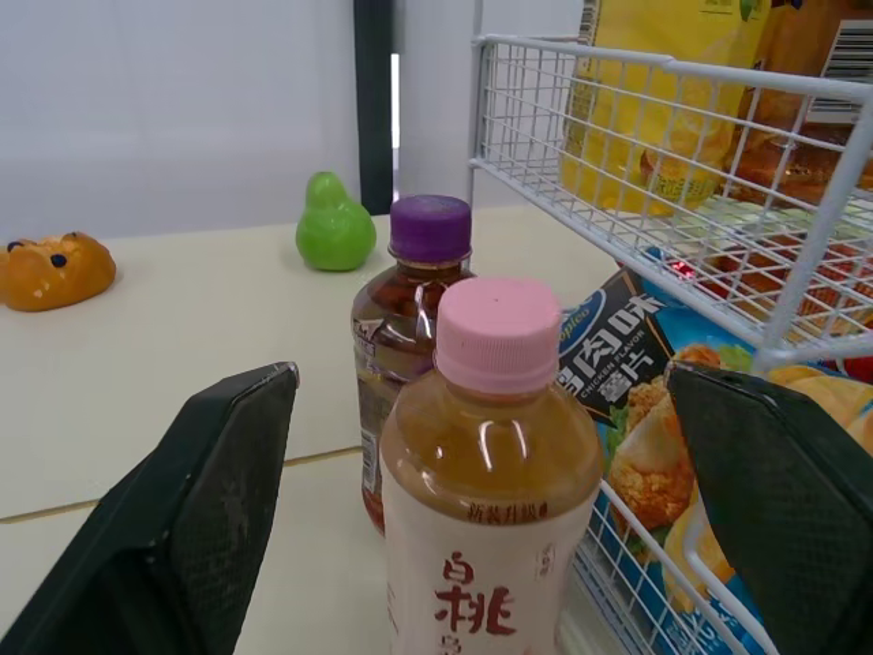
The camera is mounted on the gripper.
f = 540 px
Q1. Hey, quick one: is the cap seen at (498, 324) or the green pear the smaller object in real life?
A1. the cap

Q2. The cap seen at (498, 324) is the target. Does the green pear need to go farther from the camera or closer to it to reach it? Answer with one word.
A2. closer

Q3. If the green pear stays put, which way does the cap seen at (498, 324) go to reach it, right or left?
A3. left

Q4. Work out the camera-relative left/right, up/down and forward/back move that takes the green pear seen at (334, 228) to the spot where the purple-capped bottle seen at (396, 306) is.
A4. right 3.0 in, down 3.2 in and back 11.1 in

